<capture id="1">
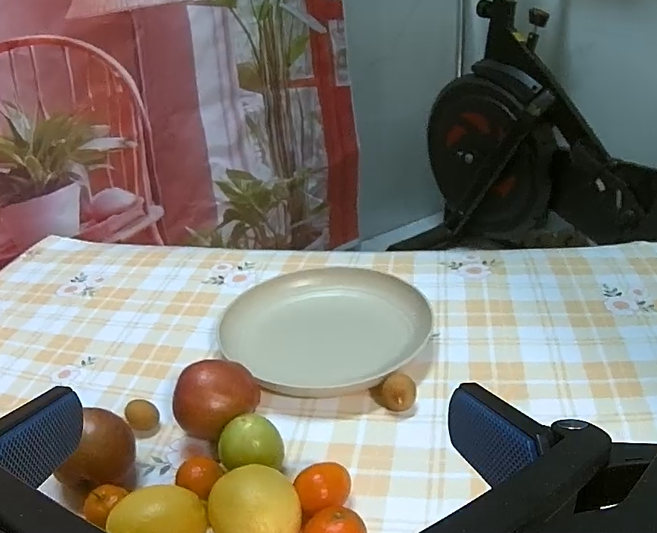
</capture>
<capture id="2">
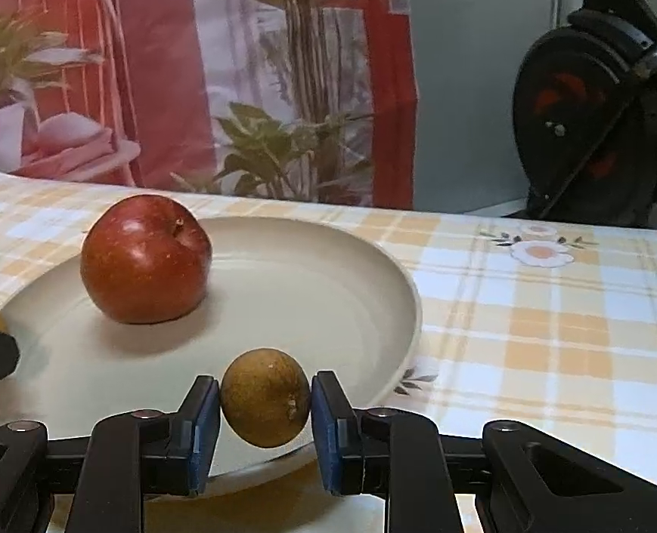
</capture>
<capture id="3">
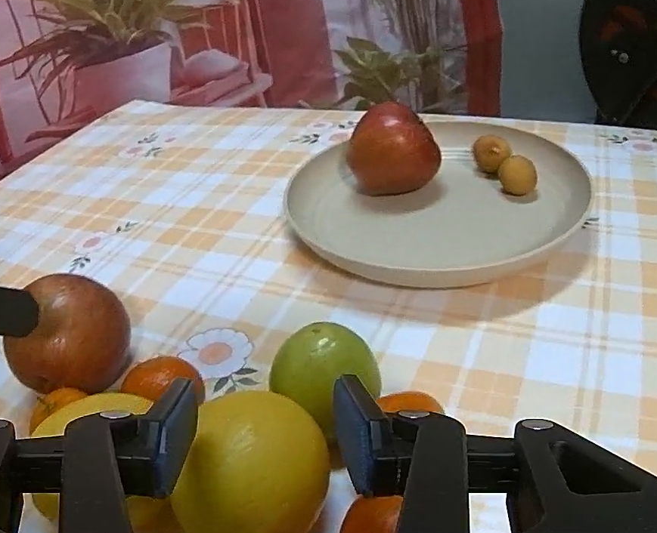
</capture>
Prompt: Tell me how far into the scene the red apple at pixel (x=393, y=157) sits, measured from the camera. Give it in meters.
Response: ~0.354 meters.

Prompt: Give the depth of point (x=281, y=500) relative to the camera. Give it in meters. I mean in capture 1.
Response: ~0.305 meters.

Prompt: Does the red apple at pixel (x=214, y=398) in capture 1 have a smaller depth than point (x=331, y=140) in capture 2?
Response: Yes.

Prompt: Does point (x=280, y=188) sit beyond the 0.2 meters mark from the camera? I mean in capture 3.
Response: Yes.

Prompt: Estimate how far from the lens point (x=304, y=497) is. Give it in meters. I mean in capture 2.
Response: ~0.178 meters.

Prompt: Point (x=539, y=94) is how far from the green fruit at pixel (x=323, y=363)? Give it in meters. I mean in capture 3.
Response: ~1.513 meters.

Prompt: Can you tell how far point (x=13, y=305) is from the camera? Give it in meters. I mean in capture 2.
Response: ~0.250 meters.

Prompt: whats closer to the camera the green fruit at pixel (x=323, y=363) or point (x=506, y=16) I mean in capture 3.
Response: The green fruit at pixel (x=323, y=363).

